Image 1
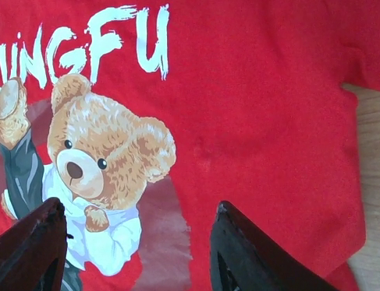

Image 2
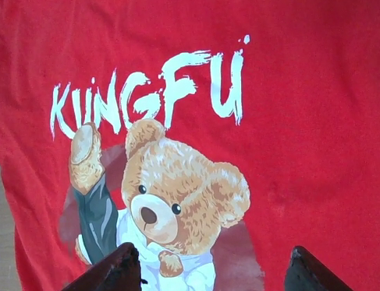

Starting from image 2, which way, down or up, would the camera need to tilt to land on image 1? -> Down
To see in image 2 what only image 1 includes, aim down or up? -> Down
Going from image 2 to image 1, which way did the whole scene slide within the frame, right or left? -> Left
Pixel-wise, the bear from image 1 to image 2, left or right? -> Right
